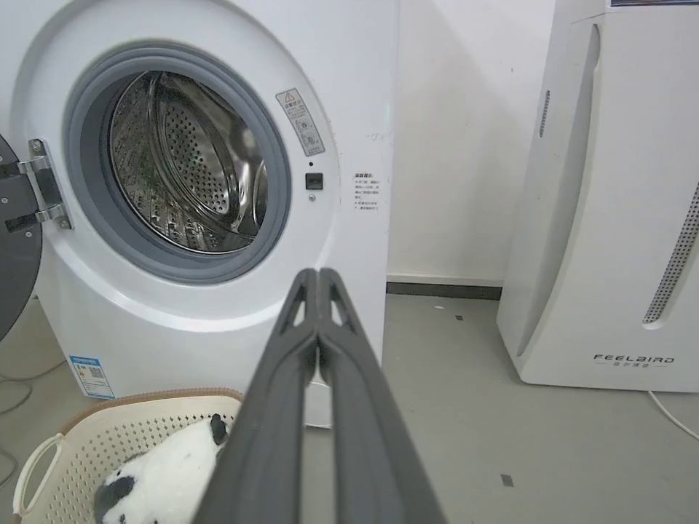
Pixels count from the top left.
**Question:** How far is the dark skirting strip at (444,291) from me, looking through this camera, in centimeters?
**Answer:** Approximately 108.1cm

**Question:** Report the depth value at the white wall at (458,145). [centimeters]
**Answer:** Approximately 89.0cm

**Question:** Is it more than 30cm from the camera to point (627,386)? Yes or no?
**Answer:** Yes

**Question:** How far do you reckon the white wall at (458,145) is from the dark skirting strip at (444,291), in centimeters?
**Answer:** Approximately 41.6cm

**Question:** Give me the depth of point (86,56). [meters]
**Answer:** Approximately 0.409m

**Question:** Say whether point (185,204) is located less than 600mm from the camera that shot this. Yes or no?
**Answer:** No

